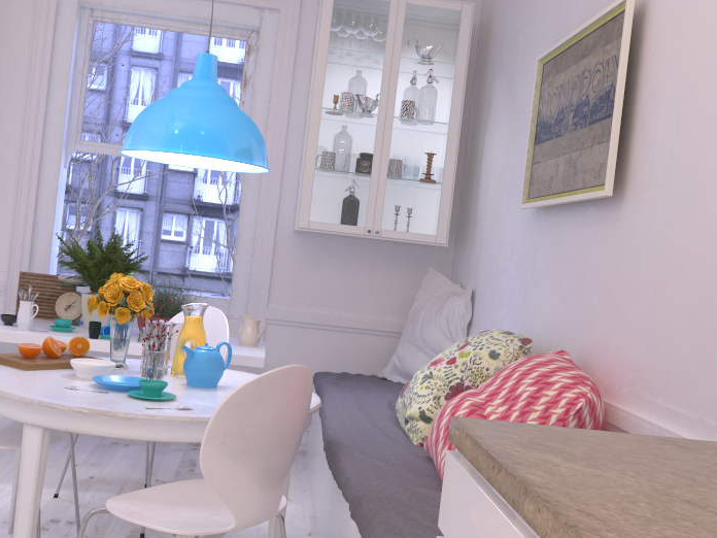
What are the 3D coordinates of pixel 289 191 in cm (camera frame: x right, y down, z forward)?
(-39, -44, 521)

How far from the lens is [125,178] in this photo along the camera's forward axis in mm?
8385

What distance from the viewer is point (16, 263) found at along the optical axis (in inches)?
199

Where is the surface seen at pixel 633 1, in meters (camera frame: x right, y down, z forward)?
(0.84, -0.82, 2.80)

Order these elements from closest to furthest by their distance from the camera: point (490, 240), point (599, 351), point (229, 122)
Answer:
point (599, 351), point (229, 122), point (490, 240)

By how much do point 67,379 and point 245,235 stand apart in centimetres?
238

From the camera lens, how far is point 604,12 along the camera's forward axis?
3005mm

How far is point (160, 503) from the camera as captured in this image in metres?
2.35

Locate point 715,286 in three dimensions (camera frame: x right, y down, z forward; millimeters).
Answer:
(858, 41, 2201)

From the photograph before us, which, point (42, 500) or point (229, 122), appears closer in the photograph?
point (229, 122)

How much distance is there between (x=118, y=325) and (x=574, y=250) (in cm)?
164

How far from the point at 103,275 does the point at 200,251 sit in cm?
394

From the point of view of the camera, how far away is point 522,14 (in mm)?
4343

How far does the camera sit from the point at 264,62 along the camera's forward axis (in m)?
5.22

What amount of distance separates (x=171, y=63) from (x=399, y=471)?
10.8 ft

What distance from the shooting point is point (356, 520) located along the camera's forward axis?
244 cm

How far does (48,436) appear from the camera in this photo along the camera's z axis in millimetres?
2584

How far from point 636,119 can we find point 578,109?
0.38 metres

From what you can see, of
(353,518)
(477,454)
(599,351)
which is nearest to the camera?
(477,454)

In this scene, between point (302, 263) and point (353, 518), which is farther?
point (302, 263)

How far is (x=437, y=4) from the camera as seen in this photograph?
487 cm

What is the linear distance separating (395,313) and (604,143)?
255cm

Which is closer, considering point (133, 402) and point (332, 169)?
point (133, 402)
